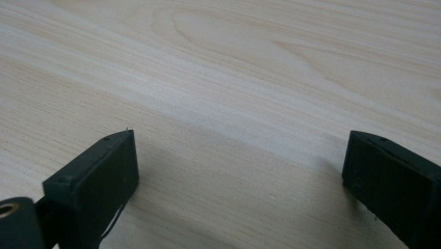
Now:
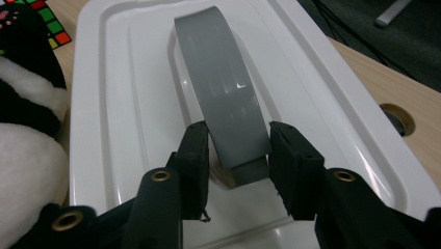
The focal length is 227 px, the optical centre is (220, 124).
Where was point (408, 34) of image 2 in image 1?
out of view
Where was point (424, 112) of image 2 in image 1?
out of view
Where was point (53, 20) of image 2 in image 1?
out of view
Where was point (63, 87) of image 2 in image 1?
out of view
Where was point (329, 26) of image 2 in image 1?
out of view
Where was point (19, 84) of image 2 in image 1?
out of view
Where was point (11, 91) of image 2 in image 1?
out of view
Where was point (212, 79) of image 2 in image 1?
out of view
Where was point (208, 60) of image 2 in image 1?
out of view
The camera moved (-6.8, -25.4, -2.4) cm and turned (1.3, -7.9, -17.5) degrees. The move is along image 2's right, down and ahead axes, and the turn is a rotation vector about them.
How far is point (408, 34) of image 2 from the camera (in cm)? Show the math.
Same point in image 1: out of view, so can't triangulate
Depth by eye ≈ 132.3 cm
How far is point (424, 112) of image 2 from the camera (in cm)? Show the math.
Same point in image 1: out of view, so can't triangulate
Depth by eye ≈ 29.2 cm
